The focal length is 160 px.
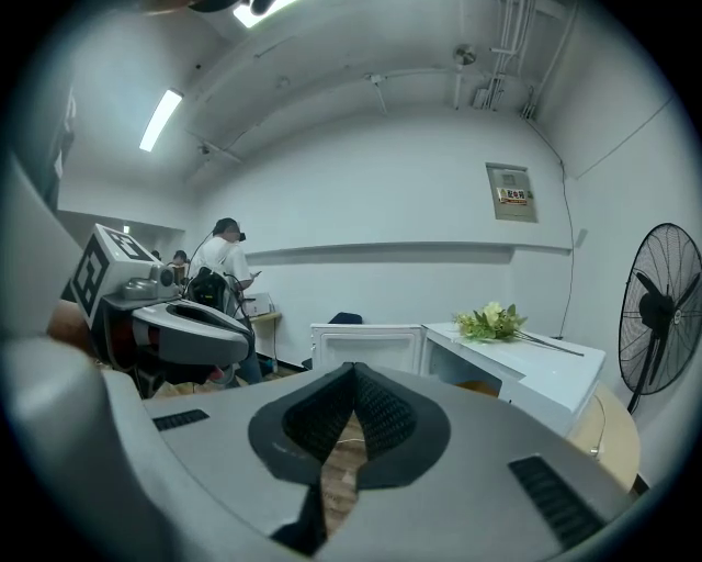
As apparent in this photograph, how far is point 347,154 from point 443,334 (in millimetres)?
1845

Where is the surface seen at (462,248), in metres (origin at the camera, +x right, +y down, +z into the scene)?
(0.954, -0.289, 1.286)

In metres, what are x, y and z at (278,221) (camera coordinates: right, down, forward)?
(-0.875, -0.703, 1.765)

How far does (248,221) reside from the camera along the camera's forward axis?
194.9 cm

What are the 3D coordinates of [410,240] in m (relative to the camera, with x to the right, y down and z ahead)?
(0.471, -0.334, 1.297)

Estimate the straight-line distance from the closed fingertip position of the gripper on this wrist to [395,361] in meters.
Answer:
0.470

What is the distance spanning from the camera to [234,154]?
6.257 feet

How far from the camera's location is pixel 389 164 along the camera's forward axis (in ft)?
4.404

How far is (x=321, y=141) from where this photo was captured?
1.571 m

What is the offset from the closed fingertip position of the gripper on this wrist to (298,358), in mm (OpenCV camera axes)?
(-641, 861, 1709)

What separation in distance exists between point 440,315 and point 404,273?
0.496 m

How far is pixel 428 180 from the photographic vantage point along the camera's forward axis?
1238mm

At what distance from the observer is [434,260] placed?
136.8 centimetres

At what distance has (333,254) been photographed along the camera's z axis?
1.662 metres

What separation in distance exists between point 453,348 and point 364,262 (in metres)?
1.266

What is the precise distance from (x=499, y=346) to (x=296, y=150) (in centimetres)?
248.4

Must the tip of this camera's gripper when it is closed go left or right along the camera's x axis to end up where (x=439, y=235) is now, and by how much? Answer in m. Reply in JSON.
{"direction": "right", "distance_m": 0.698}

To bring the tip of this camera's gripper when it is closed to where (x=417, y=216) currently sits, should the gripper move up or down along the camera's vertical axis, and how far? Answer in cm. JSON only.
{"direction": "up", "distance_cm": 59.4}

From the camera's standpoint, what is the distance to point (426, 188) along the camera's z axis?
4.093 feet

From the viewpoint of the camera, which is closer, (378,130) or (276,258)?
(378,130)

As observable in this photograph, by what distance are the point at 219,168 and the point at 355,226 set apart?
3055mm

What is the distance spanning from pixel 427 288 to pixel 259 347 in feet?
7.246

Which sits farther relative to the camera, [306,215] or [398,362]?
[306,215]

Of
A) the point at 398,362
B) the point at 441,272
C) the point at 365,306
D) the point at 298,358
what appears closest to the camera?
the point at 398,362

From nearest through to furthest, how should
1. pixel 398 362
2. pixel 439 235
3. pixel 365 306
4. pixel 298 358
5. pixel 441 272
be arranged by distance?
pixel 398 362
pixel 439 235
pixel 441 272
pixel 365 306
pixel 298 358

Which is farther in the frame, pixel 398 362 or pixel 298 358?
pixel 298 358

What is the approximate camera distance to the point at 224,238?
1.074 metres
